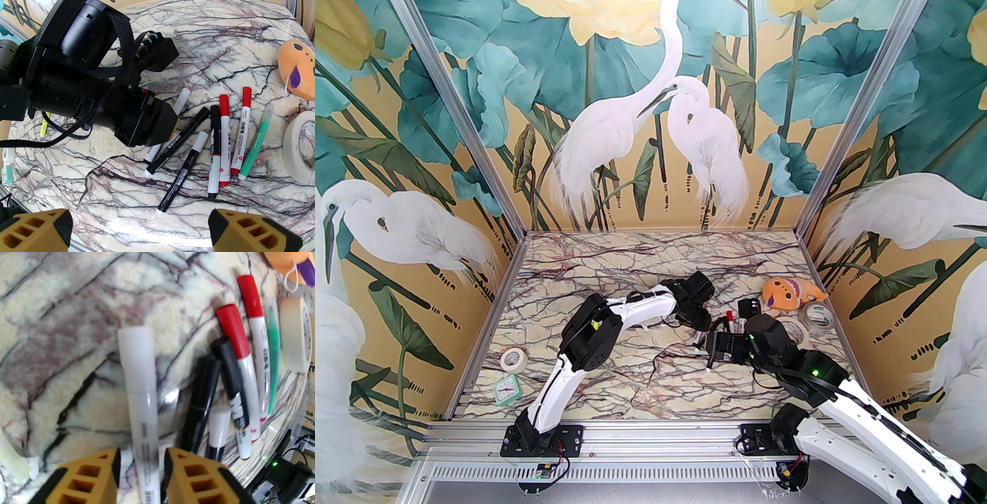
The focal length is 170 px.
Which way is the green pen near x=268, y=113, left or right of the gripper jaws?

Right.

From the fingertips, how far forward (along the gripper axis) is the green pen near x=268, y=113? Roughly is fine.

0.14 m.

